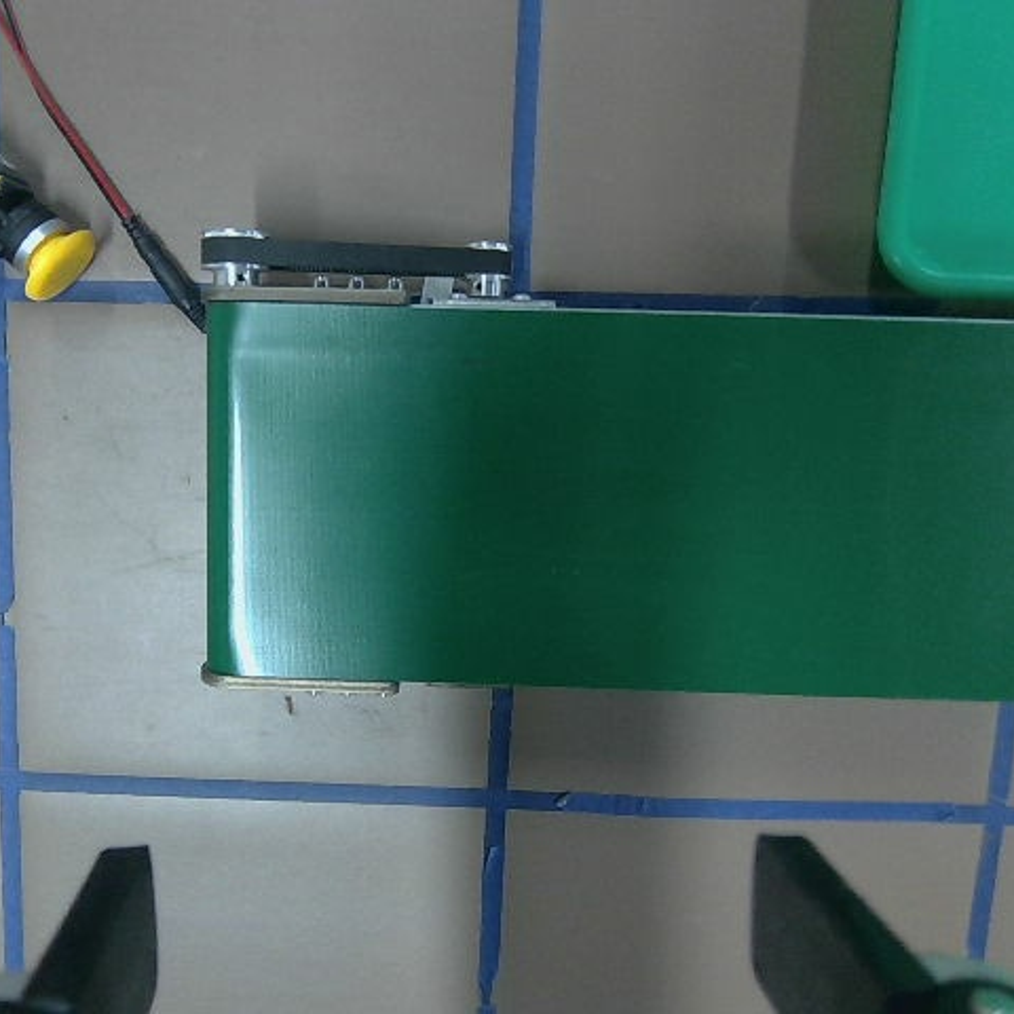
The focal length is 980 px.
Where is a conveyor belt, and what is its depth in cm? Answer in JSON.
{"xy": [617, 497], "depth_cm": 37.8}
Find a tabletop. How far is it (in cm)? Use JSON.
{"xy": [113, 613], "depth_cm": 46.8}
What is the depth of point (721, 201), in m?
0.429
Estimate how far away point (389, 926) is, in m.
0.489
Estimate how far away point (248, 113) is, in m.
0.430
